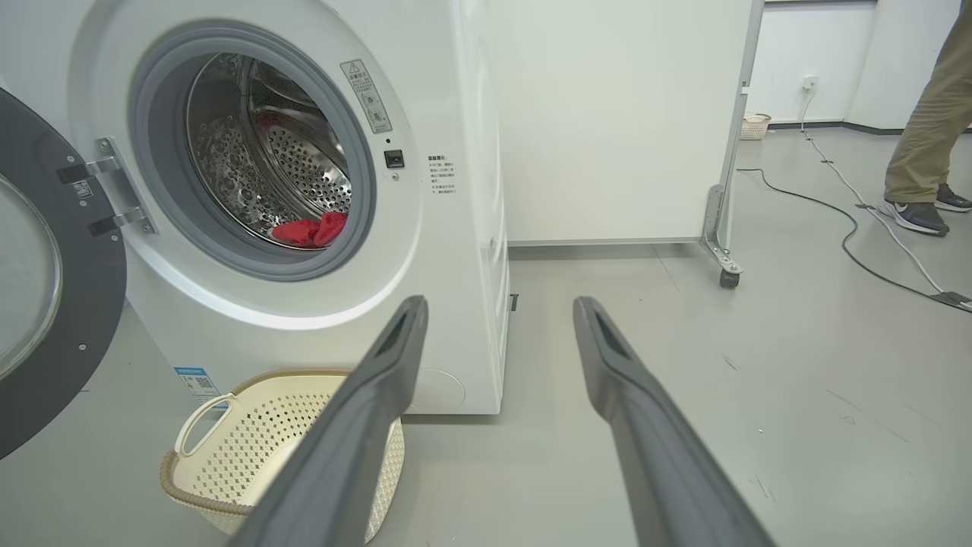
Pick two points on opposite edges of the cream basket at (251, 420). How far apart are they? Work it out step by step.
Actual size ≈ 21.6 cm
Edge pixels: (190, 506), (286, 371)
Size in the image = sqrt((286 - 190)^2 + (506 - 371)^2) = 166 px
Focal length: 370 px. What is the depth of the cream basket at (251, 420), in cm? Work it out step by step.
Depth = focal length * actual size / size in the image = 370 * 21.6 / 166 = 48.1 cm
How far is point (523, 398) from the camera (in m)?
0.681
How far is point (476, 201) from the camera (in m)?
0.440
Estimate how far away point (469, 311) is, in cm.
51.0
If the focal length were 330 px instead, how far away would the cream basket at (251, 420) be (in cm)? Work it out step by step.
Depth = focal length * actual size / size in the image = 330 * 21.6 / 166 = 42.9 cm
